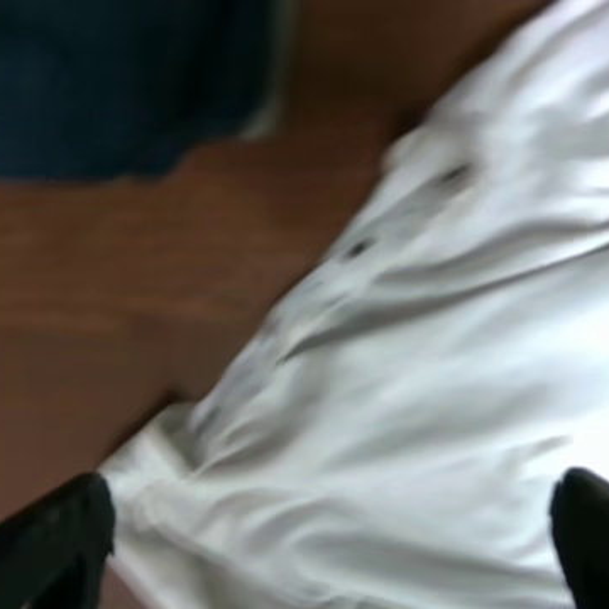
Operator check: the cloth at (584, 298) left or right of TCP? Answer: right
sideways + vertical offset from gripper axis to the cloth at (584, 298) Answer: 12.2 centimetres right / 4.2 centimetres down
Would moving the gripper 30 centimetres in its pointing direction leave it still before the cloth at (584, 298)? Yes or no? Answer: no
